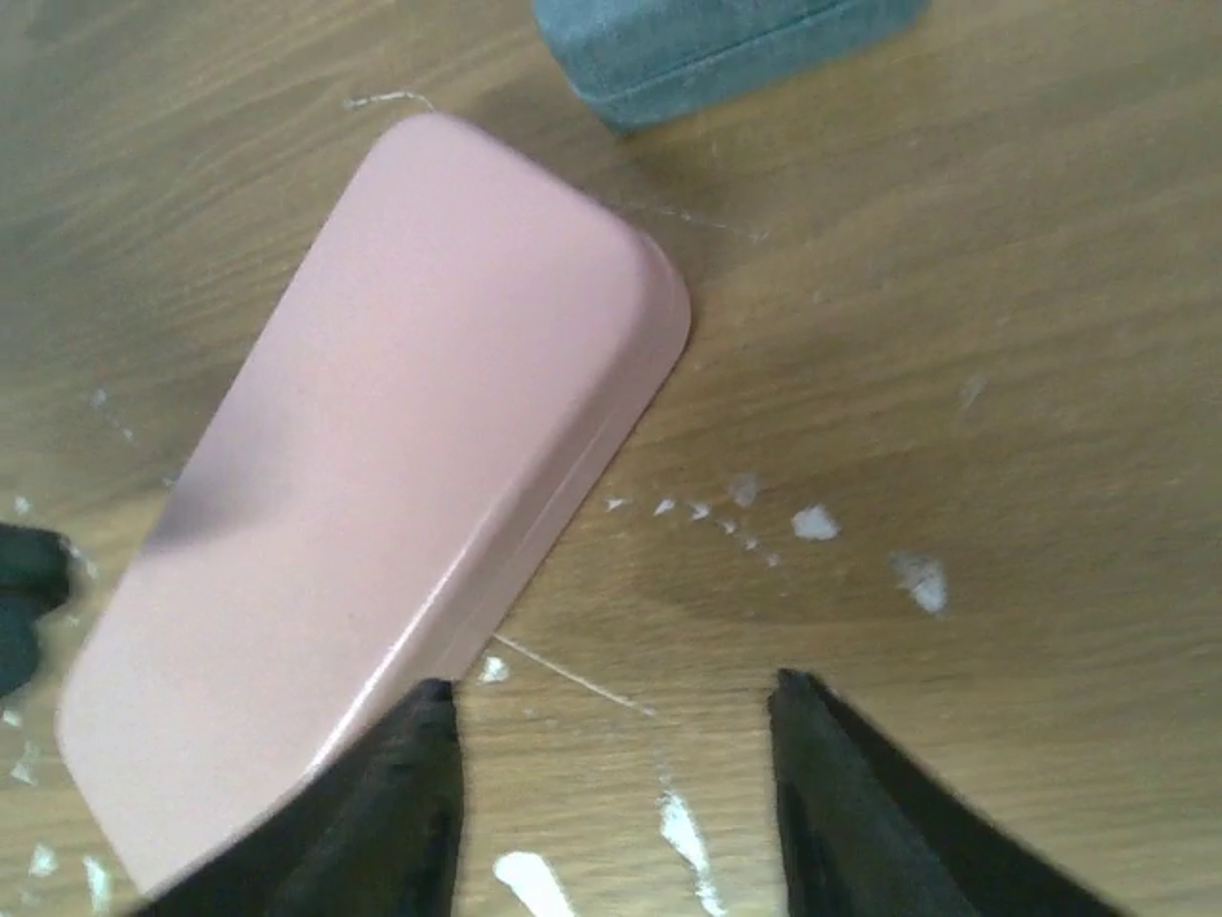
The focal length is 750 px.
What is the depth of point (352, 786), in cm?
6.6
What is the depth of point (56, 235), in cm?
23.0
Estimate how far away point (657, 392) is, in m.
0.15
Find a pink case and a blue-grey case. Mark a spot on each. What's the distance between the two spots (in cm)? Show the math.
Pink case: at (401, 497), depth ≈ 13.1 cm
Blue-grey case: at (716, 48), depth ≈ 12.9 cm
Difference across the image ≈ 9.5 cm
Depth difference = 13.1 - 12.9 = 0.2 cm
Distance = √(difference across the image² + depth difference²) = √(9.5² + 0.2²) = 9.5 cm
